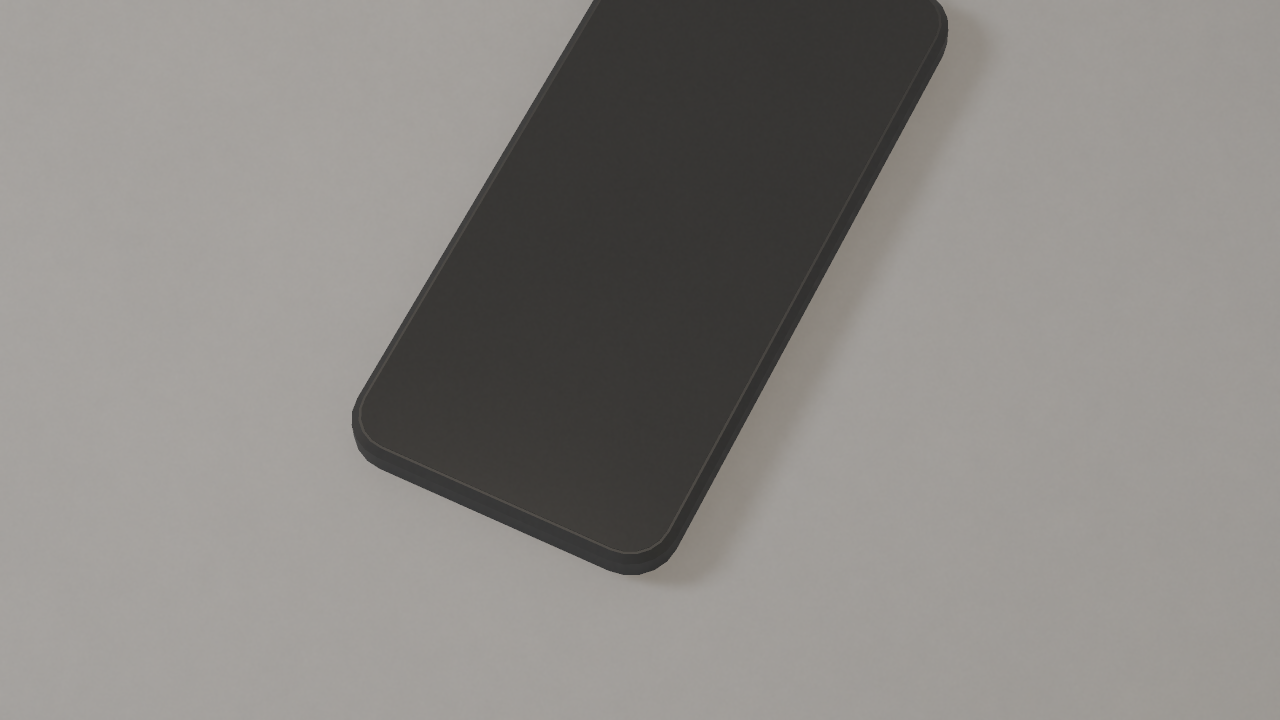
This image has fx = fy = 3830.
From where this photo was taken, how far away is the phone near x=643, y=263? In centimeters, please.
Answer:
Around 77.2cm.
Estimate, in the real 3D scene, the distance from the spot at x=693, y=90 to the phone near x=643, y=263. In centimeters, please.
Answer:
Around 4.2cm.
Find the depth of the spot at x=79, y=172. In centimeters, please.
Answer:
Around 79.4cm.
Does the gap between the lens and the spot at x=619, y=313 exceed 100cm?
Answer:
No.
Please report the distance between the lens and the spot at x=693, y=90. In centimeters, please.
Answer:
Around 79.0cm.
distance camera the spot at x=1212, y=497
In centimeters, please.
Answer:
Around 75.4cm.
